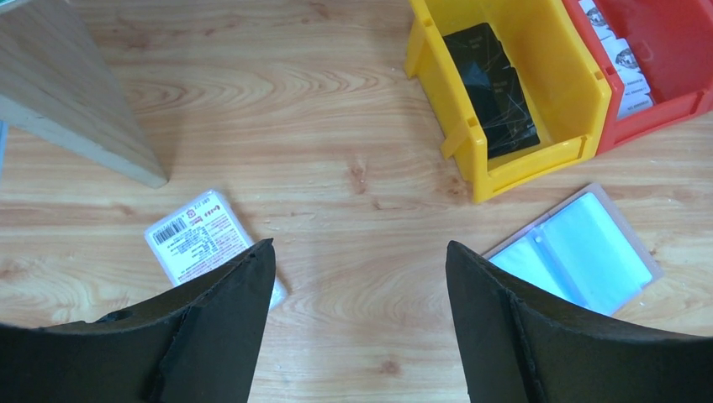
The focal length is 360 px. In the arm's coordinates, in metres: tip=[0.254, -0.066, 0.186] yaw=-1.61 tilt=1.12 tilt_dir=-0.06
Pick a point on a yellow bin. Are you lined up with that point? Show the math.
Yellow bin: pixel (562, 81)
Spot straight below the gripper: (352, 269)
Error right in the image ≈ 0.178 m
Error up in the image ≈ 0.159 m
Image right, in the arm's axes = (cos(yaw), sin(yaw)) = (cos(-1.61), sin(-1.61)) = (-0.039, -0.999)
Image up, in the arm's axes = (-sin(yaw), cos(yaw)) = (0.999, -0.039)
Move = error right * image right + error up * image up = 0.178 * (-0.039, -0.999) + 0.159 * (0.999, -0.039) = (0.152, -0.184) m
Goal = tip + move = (0.254, -0.066) + (0.152, -0.184) = (0.406, -0.250) m
Length of the move = sqrt(0.152^2 + (-0.184)^2) = 0.239 m
Lined up (within 0.02 m)? 0.239 >= 0.02, so no
